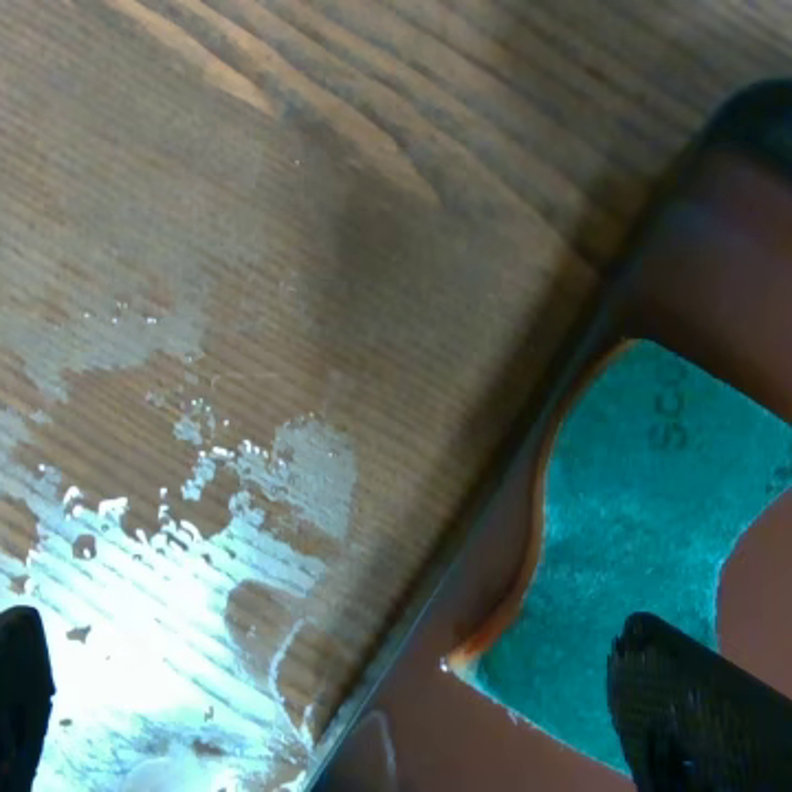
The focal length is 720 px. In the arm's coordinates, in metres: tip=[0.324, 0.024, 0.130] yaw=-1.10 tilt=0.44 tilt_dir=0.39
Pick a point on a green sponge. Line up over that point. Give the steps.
Green sponge: at (674, 460)
Spot straight below the gripper: (313, 491)
Gap right in the picture: about 0.103 m
Gap up in the picture: about 0.014 m
Picture right, in the arm's axes = (cos(yaw), sin(yaw)) = (cos(-1.10), sin(-1.10)) = (0.454, -0.891)
Picture up, in the arm's axes = (-sin(yaw), cos(yaw)) = (0.891, 0.454)
Move = gap right * picture right + gap up * picture up = 0.103 * (0.454, -0.891) + 0.014 * (0.891, 0.454) = (0.059, -0.085) m
Goal = tip + move = (0.324, 0.024) + (0.059, -0.085) = (0.383, -0.061) m
Distance to move = sqrt(0.059^2 + (-0.085)^2) = 0.103 m
Already lined up (within 0.02 m)? 0.103 >= 0.02, so no
